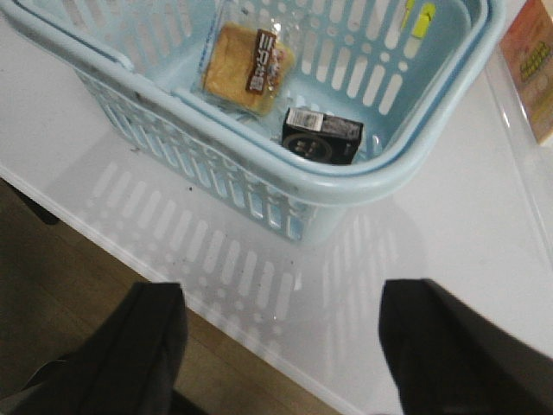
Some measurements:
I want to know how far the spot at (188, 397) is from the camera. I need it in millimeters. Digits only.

991

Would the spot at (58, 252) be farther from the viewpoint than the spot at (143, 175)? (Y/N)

Y

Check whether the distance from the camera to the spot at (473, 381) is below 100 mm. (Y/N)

Y

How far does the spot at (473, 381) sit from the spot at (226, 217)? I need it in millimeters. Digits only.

344

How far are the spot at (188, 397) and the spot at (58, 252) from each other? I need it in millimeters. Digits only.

539

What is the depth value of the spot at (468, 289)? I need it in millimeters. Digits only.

389

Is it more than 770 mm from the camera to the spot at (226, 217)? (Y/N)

N

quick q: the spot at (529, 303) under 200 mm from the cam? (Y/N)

N

